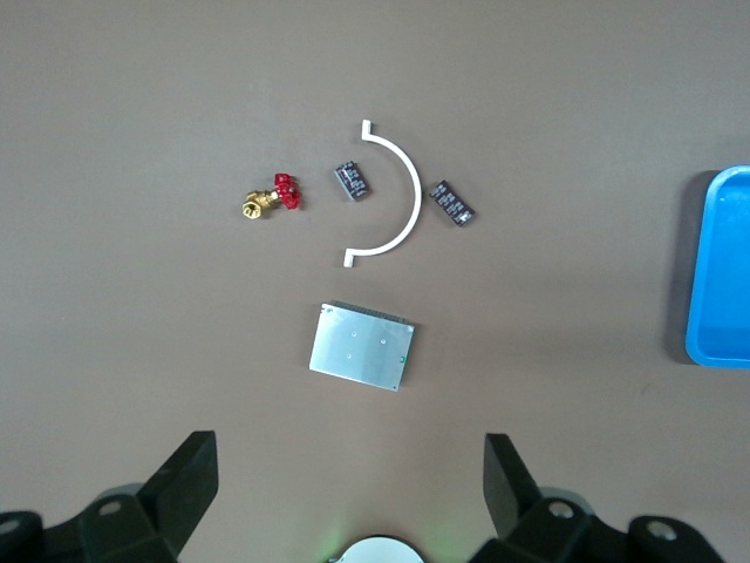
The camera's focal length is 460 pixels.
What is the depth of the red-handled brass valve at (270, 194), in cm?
63.4
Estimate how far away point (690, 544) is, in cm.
9.2
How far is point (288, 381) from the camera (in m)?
0.691
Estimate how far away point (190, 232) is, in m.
0.666
